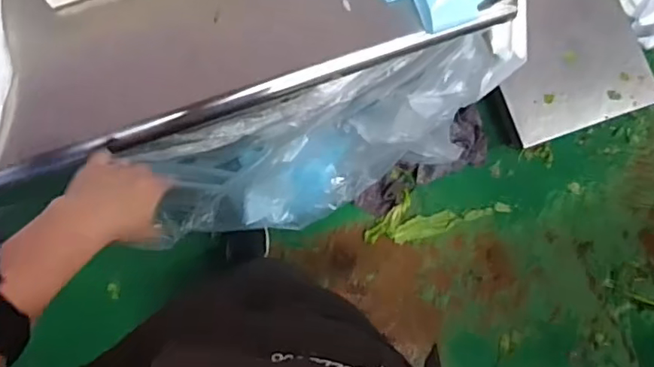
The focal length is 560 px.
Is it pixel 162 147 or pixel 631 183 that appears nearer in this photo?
pixel 162 147

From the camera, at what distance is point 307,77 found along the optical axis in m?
0.678

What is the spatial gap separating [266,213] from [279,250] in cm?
35.1

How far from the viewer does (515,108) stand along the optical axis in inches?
52.55

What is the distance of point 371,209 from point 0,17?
0.943 m

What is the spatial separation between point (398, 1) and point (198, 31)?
0.786 ft

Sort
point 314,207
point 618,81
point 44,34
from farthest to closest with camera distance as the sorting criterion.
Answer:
point 618,81
point 314,207
point 44,34

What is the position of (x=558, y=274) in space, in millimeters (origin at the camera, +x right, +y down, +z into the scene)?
(570, 220, 1407)

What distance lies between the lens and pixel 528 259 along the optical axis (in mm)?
1410

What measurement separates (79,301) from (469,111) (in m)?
1.002

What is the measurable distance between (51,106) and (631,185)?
1.398 meters

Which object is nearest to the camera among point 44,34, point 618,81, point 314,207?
point 44,34

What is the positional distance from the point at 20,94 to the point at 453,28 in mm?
503

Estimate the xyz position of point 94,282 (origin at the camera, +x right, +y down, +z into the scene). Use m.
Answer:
(-0.523, 0.219, 1.287)

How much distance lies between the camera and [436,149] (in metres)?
1.089

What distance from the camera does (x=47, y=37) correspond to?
62.7 centimetres

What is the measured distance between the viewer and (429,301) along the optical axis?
1404 mm

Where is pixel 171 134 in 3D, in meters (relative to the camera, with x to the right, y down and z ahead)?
(-0.184, -0.060, 0.665)

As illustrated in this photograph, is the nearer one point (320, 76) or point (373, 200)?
point (320, 76)

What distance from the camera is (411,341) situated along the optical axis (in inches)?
55.01

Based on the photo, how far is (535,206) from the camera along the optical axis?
145.4 cm

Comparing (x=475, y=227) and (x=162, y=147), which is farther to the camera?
(x=475, y=227)

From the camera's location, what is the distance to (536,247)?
1.410m
